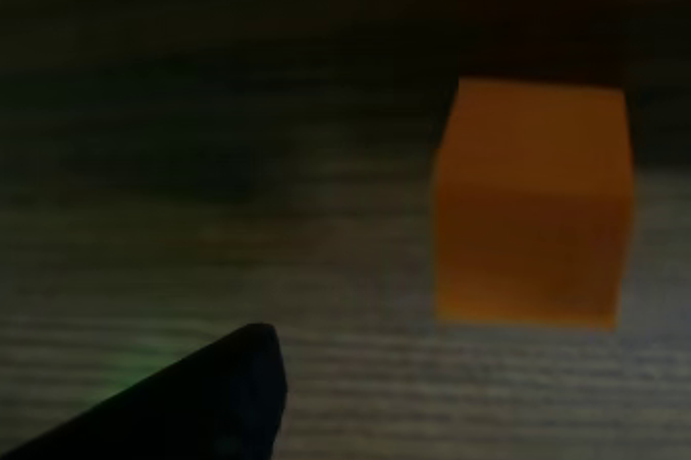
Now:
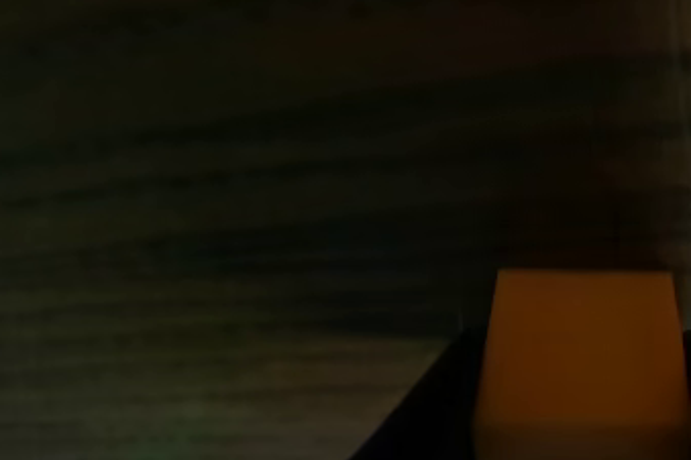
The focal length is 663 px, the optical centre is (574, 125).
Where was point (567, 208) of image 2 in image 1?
[570, 22]
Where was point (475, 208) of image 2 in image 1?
[483, 21]
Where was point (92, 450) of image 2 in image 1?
[117, 276]
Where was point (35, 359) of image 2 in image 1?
[62, 179]
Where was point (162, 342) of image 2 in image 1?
[182, 163]
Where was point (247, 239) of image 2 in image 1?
[265, 52]
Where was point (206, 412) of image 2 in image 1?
[225, 236]
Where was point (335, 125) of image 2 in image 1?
out of view
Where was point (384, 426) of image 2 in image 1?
on the gripper
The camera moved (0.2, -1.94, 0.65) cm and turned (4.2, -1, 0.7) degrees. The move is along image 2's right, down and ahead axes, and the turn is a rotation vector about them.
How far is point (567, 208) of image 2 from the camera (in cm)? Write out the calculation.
Same point in image 1: (570, 22)
Lens distortion: small
Without the rotation = (570, 22) rotated by (-4.2, 1, -0.7) degrees = (581, 71)
Disparity in y = 71 - 208 = -137 px
Pixels from centre = 71 - 125 = -54 px
Depth = (focal length * move down - pixels from centre * move ahead) / disparity = (663 * (-1.94) - (-54) * 0.65) / (-137) = (-1286.22 - (-35.1)) / (-137) = -1251.12 / (-137) = 9.1 cm
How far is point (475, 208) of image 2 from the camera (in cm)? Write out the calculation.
Same point in image 1: (483, 21)
Lens distortion: small
Without the rotation = (483, 21) rotated by (-4.2, 1, -0.7) degrees = (495, 72)
Disparity in y = 72 - 208 = -136 px
Pixels from centre = 72 - 125 = -53 px
Depth = (focal length * move down - pixels from centre * move ahead) / disparity = (663 * (-1.94) - (-53) * 0.65) / (-136) = (-1286.22 - (-34.45)) / (-136) = -1251.77 / (-136) = 9.2 cm
